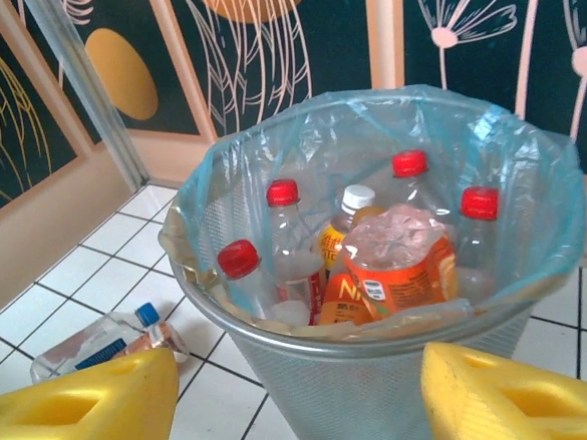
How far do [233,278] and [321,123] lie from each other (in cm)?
16.3

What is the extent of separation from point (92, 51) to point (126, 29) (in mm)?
125

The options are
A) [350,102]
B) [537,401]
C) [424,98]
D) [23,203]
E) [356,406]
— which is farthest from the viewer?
[23,203]

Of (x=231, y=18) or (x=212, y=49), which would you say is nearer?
(x=231, y=18)

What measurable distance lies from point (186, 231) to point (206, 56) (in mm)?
456

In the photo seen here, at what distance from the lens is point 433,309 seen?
0.575 feet

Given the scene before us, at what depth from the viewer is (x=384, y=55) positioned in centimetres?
49.4

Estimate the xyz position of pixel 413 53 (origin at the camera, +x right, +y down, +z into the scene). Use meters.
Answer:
(0.145, -0.200, 0.476)

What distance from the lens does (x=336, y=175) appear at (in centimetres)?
38.2

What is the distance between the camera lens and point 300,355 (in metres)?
0.184

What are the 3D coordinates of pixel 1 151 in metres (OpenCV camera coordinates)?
(-0.517, -0.121, 0.689)

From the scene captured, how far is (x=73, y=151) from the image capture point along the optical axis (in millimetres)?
802

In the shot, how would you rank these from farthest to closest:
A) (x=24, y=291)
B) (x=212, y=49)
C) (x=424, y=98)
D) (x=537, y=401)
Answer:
(x=24, y=291)
(x=212, y=49)
(x=424, y=98)
(x=537, y=401)

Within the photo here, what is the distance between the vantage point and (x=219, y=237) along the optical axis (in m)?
0.311

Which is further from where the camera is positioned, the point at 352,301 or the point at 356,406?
the point at 352,301

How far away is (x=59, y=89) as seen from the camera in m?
0.754

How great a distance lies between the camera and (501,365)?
7.6 centimetres

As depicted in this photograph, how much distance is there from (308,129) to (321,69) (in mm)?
227

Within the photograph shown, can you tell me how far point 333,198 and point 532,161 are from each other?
175 mm

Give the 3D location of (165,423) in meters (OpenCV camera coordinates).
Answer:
(-0.028, 0.045, 0.086)

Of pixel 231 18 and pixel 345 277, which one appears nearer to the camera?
pixel 345 277

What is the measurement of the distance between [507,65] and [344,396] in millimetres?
399

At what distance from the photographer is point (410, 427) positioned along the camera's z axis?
272 millimetres
